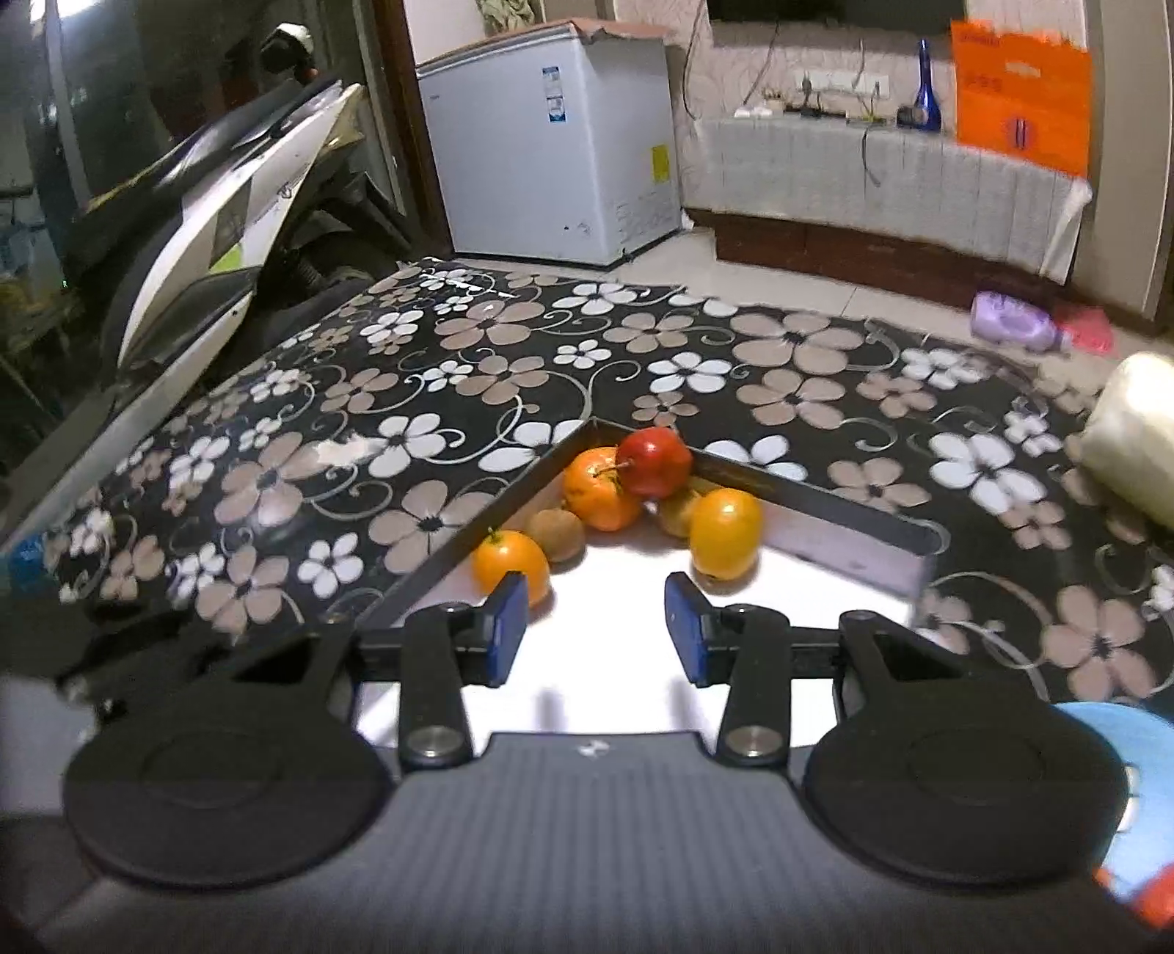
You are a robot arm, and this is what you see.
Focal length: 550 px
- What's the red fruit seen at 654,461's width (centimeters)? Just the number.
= 3.2
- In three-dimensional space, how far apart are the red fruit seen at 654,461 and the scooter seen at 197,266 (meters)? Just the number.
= 1.019
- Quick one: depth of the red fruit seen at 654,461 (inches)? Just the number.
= 8.9
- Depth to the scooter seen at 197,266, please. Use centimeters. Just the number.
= 78.3
